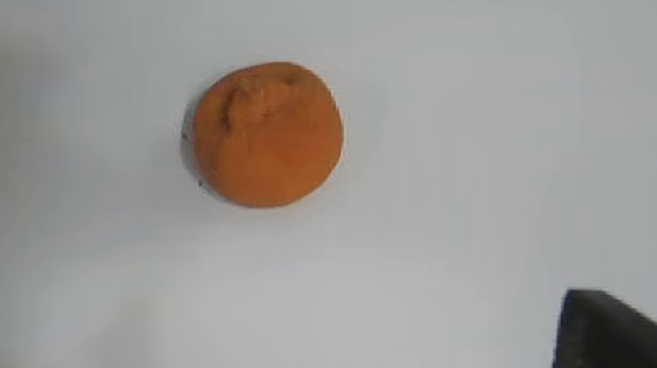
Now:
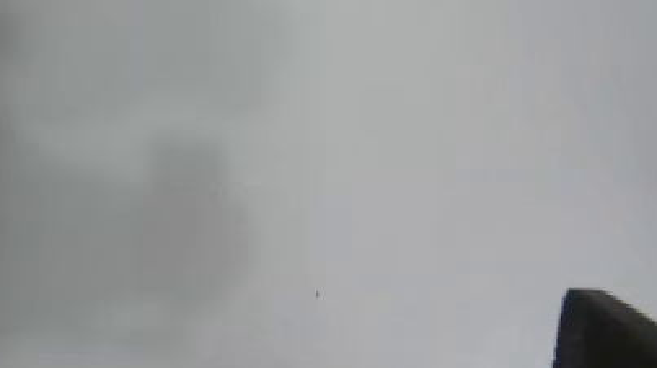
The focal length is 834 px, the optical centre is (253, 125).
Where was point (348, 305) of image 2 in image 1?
out of view
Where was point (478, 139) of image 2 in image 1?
out of view
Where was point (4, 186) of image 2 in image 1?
out of view
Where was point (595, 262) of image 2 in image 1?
out of view
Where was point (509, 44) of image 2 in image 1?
out of view
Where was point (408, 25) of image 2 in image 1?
out of view
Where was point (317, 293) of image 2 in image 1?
out of view
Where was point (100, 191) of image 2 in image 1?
out of view
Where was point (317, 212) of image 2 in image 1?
out of view
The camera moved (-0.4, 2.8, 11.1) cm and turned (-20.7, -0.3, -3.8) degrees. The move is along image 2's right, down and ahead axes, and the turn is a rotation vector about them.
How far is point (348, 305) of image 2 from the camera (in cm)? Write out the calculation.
In image 1: out of view, so can't triangulate
Depth ≈ 30.2 cm
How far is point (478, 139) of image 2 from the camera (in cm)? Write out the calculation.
In image 1: out of view, so can't triangulate
Depth ≈ 30.8 cm
